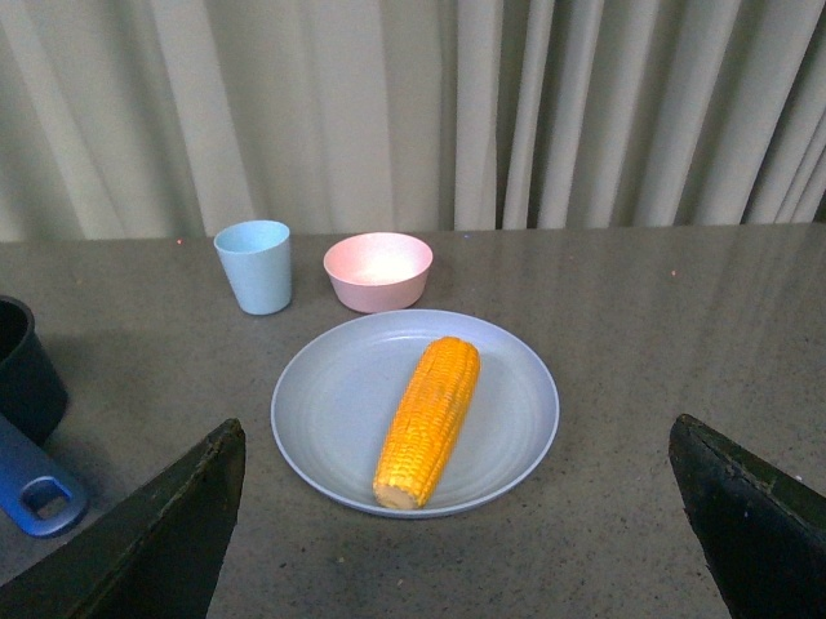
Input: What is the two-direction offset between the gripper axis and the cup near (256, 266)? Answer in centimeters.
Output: 16.4 centimeters to the left, 14.1 centimeters down
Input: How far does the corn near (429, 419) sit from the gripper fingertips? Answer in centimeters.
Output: 25.8 centimeters
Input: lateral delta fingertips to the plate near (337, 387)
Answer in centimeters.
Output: 7.4 centimeters to the left
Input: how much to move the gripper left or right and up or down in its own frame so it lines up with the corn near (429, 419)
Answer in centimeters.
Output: 0.2 centimeters to the right, 17.0 centimeters down
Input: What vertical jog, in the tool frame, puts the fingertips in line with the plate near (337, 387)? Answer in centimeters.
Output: 20.4 centimeters down
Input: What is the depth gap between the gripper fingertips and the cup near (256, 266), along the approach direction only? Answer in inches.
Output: 15.2 inches
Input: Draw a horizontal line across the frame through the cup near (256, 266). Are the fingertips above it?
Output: no
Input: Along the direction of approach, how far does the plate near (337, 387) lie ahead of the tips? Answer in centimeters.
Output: 27.4 centimeters
